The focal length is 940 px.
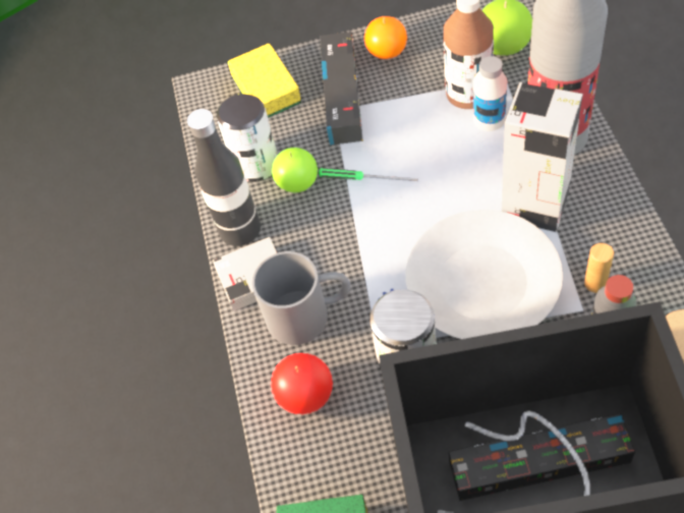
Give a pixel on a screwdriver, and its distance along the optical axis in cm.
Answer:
(355, 175), 132.7 cm

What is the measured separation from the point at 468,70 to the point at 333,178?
242mm

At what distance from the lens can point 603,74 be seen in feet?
7.422

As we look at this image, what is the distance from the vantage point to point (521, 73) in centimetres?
141.0

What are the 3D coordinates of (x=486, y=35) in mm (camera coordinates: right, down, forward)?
(195, -300, 1277)

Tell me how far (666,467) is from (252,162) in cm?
66.3

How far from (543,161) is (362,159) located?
0.305 meters

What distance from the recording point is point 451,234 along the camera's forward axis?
1.251 meters

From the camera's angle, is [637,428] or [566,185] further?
[566,185]

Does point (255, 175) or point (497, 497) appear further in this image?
point (255, 175)

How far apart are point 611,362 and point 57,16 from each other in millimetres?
2046

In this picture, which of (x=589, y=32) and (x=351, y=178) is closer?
(x=589, y=32)

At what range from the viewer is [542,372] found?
1.057 metres

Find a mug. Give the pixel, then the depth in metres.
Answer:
[288, 288], 1.236 metres

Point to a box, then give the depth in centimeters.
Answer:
(539, 154), 113.1 centimeters

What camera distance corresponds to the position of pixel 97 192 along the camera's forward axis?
2246mm

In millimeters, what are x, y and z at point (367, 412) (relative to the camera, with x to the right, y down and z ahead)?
(31, 189, 1143)

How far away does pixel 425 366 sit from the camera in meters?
1.003

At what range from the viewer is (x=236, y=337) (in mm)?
1221

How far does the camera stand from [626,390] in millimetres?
1117
